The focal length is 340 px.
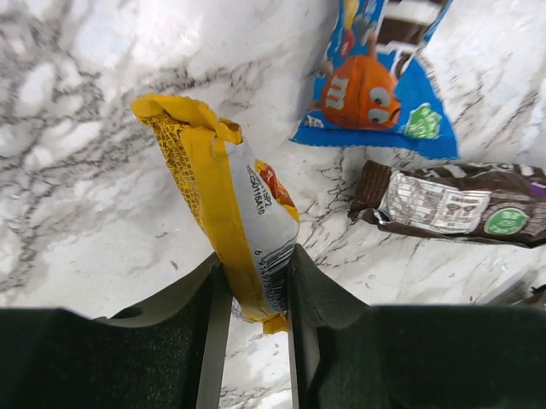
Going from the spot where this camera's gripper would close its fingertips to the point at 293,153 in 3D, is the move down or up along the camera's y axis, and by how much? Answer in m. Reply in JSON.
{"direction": "up", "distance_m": 0.044}

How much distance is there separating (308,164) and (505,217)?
88 mm

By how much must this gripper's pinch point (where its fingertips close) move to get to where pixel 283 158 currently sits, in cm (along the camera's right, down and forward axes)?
(1.1, -4.2, 0.7)

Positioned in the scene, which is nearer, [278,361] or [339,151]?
[339,151]

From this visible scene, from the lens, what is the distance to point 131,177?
0.154 metres

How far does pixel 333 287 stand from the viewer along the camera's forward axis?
93 millimetres

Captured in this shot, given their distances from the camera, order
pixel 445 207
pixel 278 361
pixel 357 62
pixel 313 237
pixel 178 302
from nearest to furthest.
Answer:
pixel 178 302 < pixel 357 62 < pixel 445 207 < pixel 313 237 < pixel 278 361

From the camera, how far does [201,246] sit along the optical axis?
17.6 cm

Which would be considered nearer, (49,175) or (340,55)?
(340,55)

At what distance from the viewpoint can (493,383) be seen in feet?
0.095

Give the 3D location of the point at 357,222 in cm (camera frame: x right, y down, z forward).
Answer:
(4.3, 0.7, 17.7)

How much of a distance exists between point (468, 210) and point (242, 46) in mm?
116

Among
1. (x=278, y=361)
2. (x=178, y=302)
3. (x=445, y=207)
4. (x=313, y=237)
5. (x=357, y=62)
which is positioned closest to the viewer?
(x=178, y=302)

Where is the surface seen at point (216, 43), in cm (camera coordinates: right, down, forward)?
(-2.4, -6.5, 13.1)

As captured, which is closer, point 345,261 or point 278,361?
point 345,261

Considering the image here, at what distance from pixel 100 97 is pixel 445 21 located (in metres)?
0.145

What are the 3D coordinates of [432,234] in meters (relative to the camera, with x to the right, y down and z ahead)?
(0.071, 0.012, 0.151)

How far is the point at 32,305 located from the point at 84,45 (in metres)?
0.144

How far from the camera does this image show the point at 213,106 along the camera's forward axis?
0.468 ft

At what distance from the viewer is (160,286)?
0.611ft

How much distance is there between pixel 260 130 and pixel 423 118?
2.64 inches

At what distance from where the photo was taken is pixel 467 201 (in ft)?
0.452

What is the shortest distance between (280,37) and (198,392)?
0.125m

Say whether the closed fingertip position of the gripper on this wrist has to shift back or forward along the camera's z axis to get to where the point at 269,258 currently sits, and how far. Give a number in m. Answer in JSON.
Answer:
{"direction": "back", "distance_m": 0.039}

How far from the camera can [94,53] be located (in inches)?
5.07

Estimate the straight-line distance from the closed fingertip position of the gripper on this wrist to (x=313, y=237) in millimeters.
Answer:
41

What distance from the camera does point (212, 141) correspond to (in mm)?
92
